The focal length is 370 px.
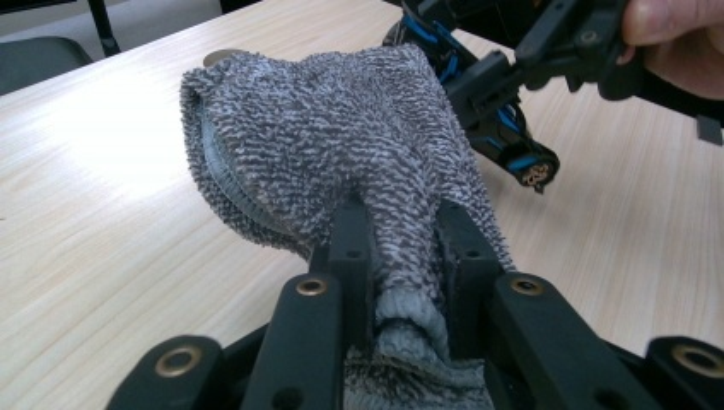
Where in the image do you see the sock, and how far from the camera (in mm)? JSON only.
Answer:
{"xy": [325, 128], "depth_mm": 102}

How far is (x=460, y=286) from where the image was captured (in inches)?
3.06

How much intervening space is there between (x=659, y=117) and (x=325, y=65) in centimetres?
41.3

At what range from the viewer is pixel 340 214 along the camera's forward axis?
0.092m

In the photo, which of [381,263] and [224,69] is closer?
[381,263]

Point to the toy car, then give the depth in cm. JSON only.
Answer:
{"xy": [502, 128], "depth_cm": 20.8}

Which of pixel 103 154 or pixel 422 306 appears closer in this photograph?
pixel 422 306

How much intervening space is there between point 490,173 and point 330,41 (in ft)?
0.795

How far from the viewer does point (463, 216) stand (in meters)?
0.092

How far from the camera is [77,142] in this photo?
27.8 centimetres

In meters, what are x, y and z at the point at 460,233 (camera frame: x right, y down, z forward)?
(0.022, 0.006, 0.085)

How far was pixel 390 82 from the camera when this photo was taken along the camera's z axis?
140mm

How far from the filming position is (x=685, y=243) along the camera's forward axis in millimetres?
273

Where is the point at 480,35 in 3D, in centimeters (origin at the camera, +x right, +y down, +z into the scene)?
(15.2, -21.9, 47.3)

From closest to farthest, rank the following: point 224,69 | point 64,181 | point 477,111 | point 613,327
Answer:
point 224,69 < point 477,111 < point 613,327 < point 64,181

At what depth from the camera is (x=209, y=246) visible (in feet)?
0.762

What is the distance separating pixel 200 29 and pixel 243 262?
1.016 feet

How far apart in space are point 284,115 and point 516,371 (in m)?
0.082

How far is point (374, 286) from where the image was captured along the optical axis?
0.084 metres
